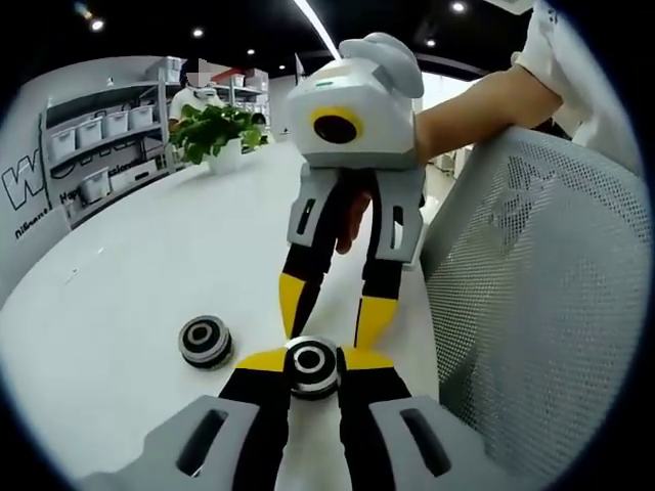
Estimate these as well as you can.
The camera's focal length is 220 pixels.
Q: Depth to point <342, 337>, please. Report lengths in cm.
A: 15.4 cm
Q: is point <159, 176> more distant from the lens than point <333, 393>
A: yes
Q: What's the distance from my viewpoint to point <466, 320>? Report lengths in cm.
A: 15.8 cm
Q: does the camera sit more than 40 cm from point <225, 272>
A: no
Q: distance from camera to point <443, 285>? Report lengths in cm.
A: 20.5 cm
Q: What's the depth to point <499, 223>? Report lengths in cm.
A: 15.6 cm
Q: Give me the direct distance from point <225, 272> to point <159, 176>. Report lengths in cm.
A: 266.1 cm
